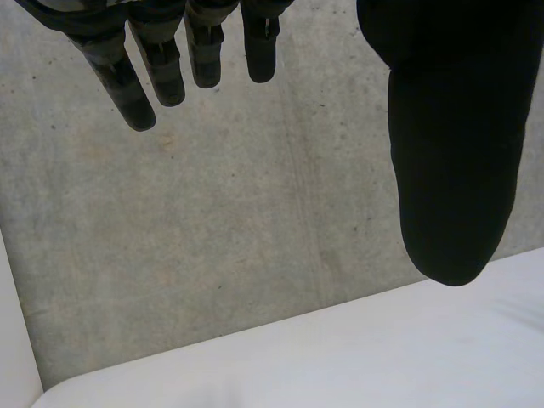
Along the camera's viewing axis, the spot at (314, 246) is 71.3 centimetres out.
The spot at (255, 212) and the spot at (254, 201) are 2.3 centimetres apart.
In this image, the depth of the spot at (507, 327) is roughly 54.9 centimetres.
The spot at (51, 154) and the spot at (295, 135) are 46.7 centimetres apart.
